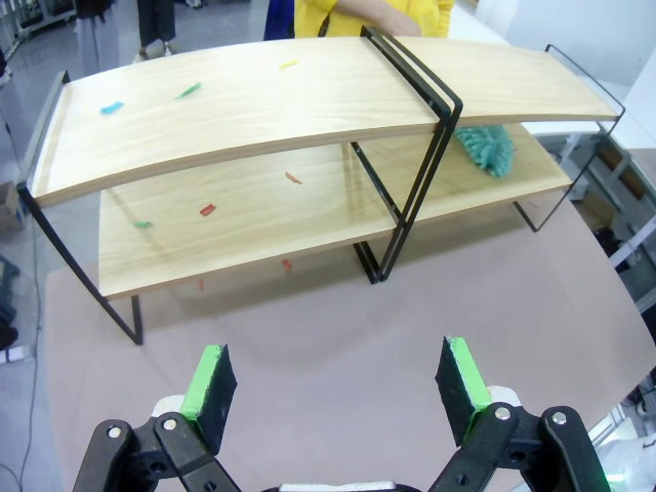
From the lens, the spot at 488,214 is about 75.2 cm away.
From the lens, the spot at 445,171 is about 57.6 cm away.
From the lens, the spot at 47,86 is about 199.5 cm away.
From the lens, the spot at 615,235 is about 155.9 cm away.
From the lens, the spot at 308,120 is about 33.0 cm away.
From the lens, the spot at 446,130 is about 36.1 cm away.
